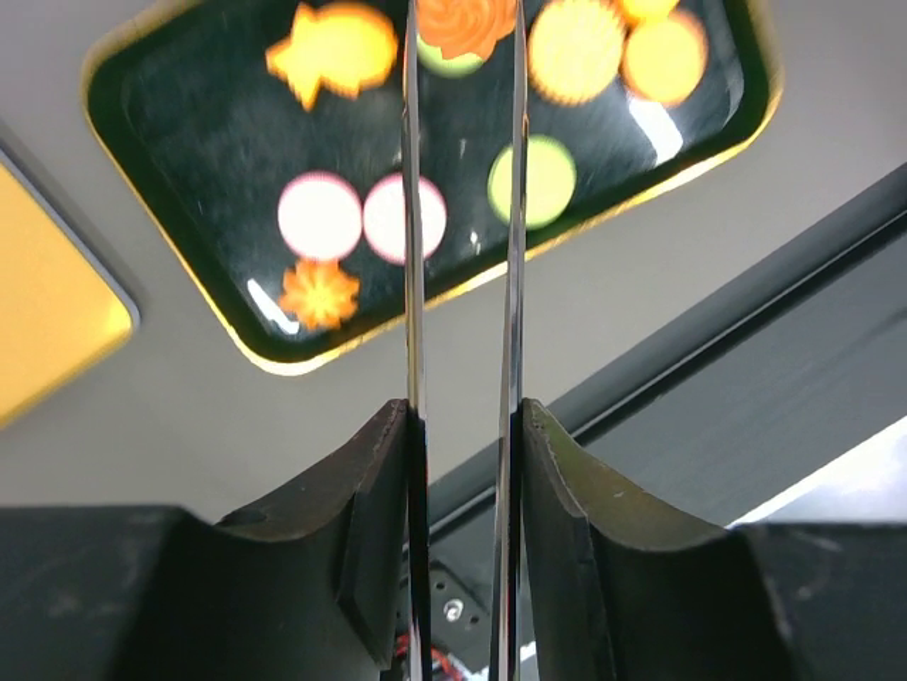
Quick check: width of the orange flower cookie at pixel column 319, row 291?
~1.7 inches.

If I'm looking through this camera, how far away is the green round at pixel column 458, row 67?
~11.0 inches.

i need the depth for the black tray
~11.3 inches.

